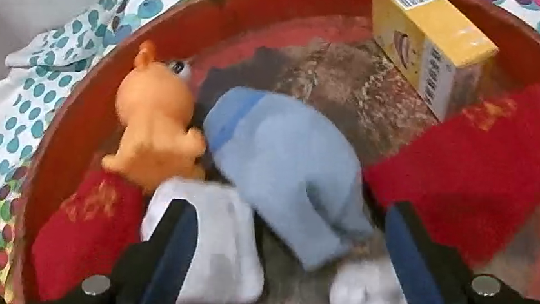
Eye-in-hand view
With the yellow box seen at (x=432, y=41) as the reference, the orange toy animal lies to the left in the picture.
For the orange toy animal versus the yellow box seen at (x=432, y=41) in the camera frame, the vertical direction is down.
To reach the orange toy animal, the light blue sock would have to move horizontally in the image, toward the left.
The way the yellow box seen at (x=432, y=41) must go, vertically in the frame, to land at the light blue sock is down.
